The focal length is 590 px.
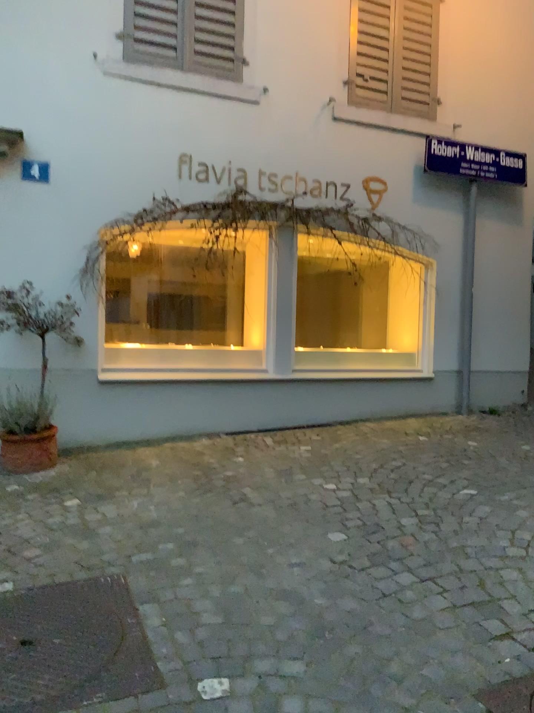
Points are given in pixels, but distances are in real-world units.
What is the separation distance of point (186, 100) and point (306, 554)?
3.77m

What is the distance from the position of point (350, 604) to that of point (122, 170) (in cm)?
368

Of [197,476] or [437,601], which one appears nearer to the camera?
[437,601]

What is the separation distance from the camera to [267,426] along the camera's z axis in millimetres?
4988

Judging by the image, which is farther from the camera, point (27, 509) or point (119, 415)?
point (119, 415)

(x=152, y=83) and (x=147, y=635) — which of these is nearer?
(x=147, y=635)

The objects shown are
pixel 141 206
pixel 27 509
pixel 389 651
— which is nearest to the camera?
pixel 389 651

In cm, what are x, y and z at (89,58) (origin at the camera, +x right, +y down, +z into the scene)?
(-136, -223, 453)

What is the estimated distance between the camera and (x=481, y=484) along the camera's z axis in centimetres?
360

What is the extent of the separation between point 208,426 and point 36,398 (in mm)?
1396

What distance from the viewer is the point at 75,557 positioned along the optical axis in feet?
8.87

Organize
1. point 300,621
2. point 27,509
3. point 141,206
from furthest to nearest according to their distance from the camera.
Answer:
1. point 141,206
2. point 27,509
3. point 300,621

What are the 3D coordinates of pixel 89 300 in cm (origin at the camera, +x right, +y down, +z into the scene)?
(-140, -38, 466)

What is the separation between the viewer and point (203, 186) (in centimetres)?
490

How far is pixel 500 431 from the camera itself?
4922 millimetres

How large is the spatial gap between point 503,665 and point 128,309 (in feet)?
12.5

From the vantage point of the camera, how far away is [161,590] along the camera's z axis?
2.43 metres

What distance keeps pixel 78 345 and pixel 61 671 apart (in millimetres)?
3034

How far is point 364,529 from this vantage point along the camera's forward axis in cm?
303

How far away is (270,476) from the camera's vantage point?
3852 mm

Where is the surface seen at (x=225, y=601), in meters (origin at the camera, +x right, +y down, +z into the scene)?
(-0.16, 1.00, 2.35)

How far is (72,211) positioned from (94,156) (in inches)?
18.6

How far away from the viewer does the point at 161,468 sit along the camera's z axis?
3.99 metres
